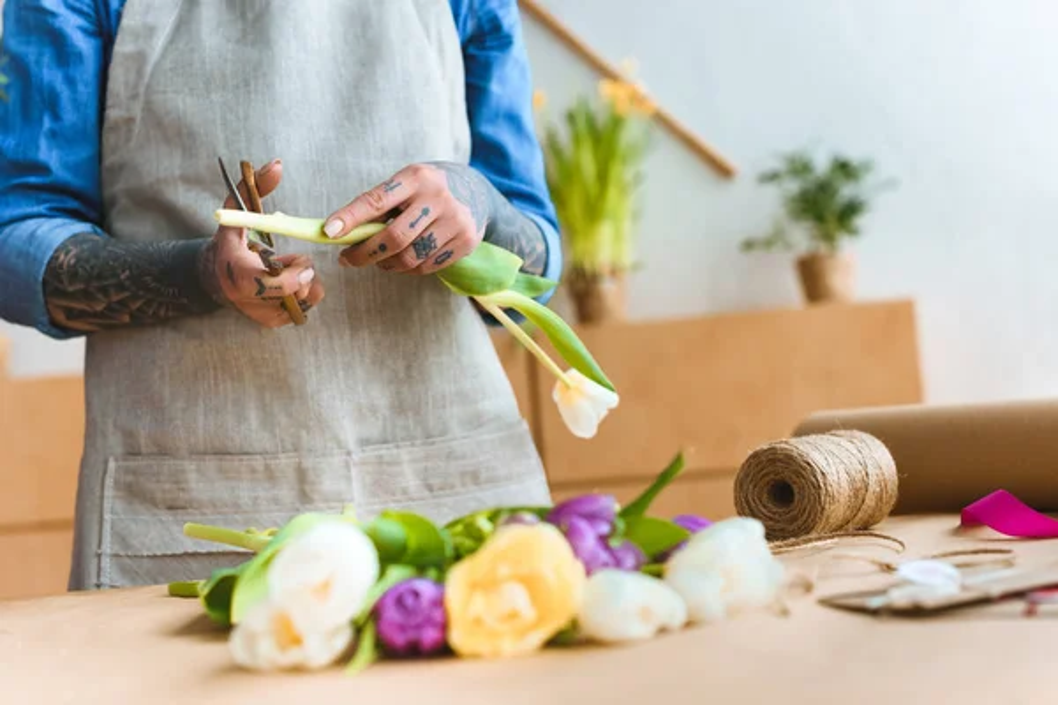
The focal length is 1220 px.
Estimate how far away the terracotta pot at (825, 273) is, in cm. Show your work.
Edges: (798, 277), (854, 277)
Actual span ≈ 12.8 cm
Apparent span = 854 - 798 = 56 px
Distance = focal length * actual span / apparent span = 1220 * 12.8 / 56 = 278.9 cm
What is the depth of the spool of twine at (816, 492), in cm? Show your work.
Edges: (733, 495), (898, 474)
Actual span ≈ 12.2 cm
Apparent span = sqrt((898 - 733)^2 + (495 - 474)^2) = 166 px
Distance = focal length * actual span / apparent span = 1220 * 12.2 / 166 = 89.7 cm
